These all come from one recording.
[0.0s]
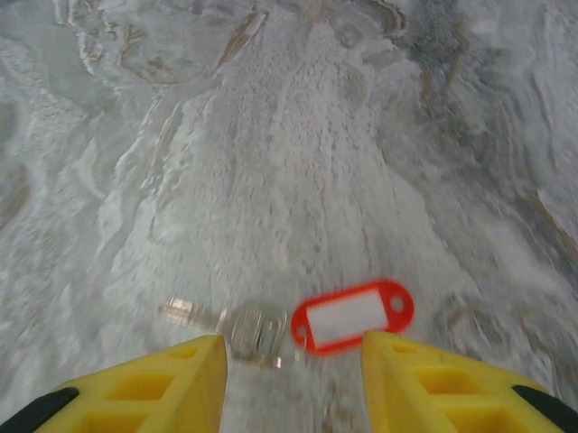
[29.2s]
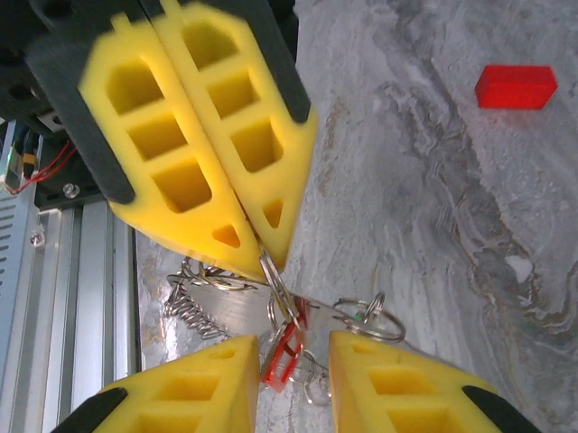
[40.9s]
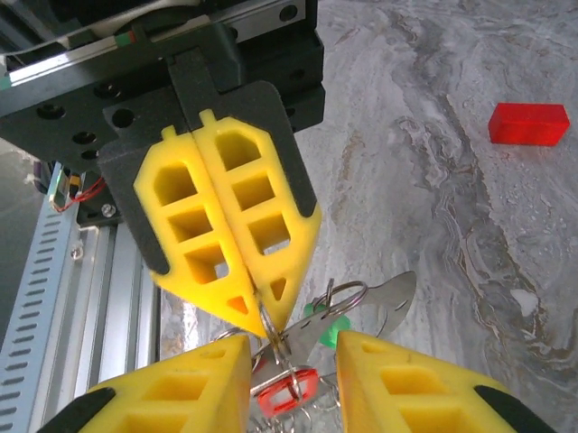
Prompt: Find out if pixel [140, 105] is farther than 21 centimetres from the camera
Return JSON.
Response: {"value": false}

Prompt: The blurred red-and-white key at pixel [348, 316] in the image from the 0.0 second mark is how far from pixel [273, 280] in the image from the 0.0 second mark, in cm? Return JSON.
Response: {"value_cm": 3.4}

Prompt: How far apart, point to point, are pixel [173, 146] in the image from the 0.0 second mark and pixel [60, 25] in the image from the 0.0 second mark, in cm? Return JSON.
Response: {"value_cm": 13.4}

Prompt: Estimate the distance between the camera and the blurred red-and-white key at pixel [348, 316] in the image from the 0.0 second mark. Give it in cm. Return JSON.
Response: {"value_cm": 13.9}

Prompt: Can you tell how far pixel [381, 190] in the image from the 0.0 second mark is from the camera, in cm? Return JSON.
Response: {"value_cm": 16.1}

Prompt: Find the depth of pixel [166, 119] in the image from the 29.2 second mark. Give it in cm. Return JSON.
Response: {"value_cm": 7.7}

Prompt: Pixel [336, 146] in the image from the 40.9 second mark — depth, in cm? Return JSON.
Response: {"value_cm": 38.4}

